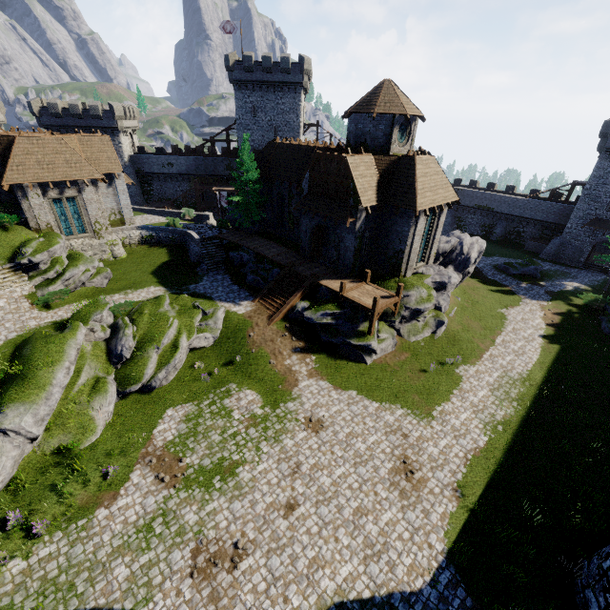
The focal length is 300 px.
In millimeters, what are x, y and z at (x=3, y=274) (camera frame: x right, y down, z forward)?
(-22625, -2323, 22875)

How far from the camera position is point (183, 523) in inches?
514

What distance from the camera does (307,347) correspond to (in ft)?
74.5

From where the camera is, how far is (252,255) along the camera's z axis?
28969mm

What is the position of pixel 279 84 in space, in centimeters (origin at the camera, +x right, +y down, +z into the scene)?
(-356, -3106, 4294)

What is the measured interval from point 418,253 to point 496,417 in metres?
13.6

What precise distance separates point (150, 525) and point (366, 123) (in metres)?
28.0

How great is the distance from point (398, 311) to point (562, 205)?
1490 inches

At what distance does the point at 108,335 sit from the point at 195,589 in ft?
48.5

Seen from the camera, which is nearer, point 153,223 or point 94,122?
point 153,223

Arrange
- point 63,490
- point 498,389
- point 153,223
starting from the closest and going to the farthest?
point 63,490 → point 498,389 → point 153,223

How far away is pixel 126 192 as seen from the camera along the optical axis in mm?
32656

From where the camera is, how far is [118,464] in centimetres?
1498

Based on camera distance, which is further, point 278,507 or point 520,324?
point 520,324

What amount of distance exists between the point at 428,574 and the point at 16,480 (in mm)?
18127

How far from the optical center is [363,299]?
2252 cm

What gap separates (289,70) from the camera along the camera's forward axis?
41688 mm

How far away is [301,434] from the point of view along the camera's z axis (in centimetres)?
1705

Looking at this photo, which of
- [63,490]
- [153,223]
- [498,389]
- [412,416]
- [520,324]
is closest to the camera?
[63,490]

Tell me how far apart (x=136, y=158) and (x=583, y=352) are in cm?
6219

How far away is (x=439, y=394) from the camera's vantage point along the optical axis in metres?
20.1

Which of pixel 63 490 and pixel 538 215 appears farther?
pixel 538 215

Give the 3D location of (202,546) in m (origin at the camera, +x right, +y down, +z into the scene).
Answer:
(-4.16, 9.82, 12.39)
